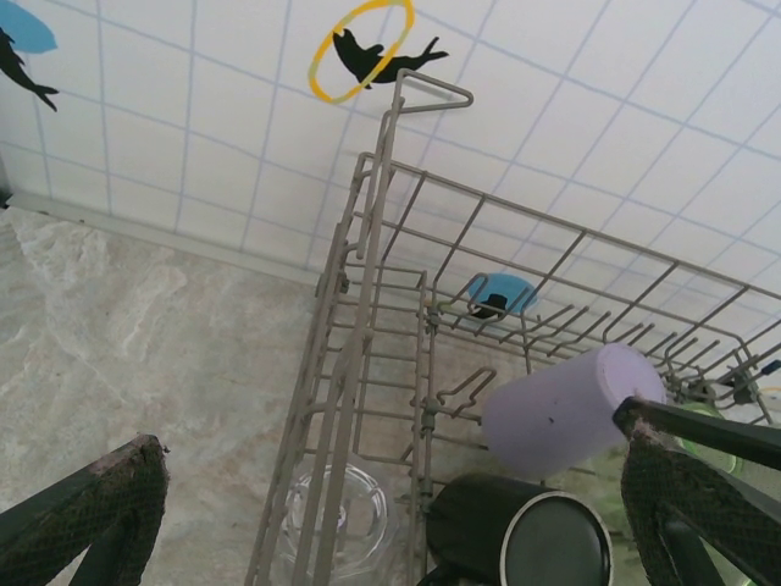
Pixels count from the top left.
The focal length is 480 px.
Best lateral move for the gripper to clear the black mug: left.
Pushing the black mug to the dish rack at column 392, row 385 moves it, in depth from the camera, farther
The way the black mug must go, vertically in the frame, to land at the dish rack at column 392, row 385 is up.
